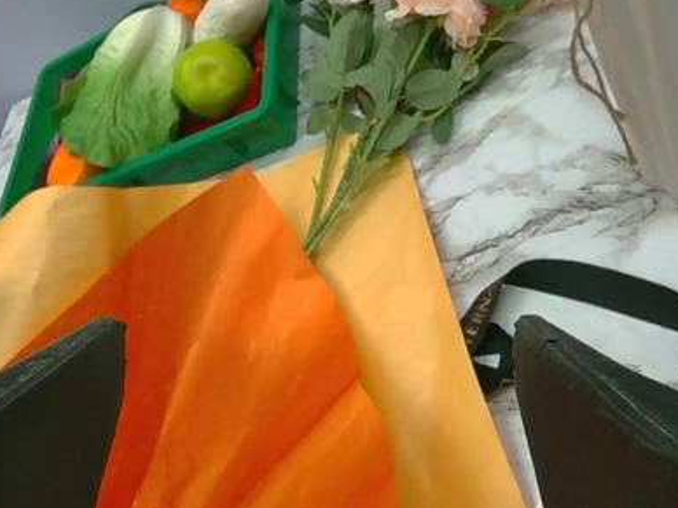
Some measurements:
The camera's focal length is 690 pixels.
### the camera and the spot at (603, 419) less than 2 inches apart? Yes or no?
no

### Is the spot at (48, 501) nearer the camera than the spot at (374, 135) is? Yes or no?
yes

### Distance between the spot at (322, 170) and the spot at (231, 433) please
about 9.3 inches

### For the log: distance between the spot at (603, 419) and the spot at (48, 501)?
about 3.4 inches

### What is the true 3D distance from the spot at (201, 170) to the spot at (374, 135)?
about 8.1 inches

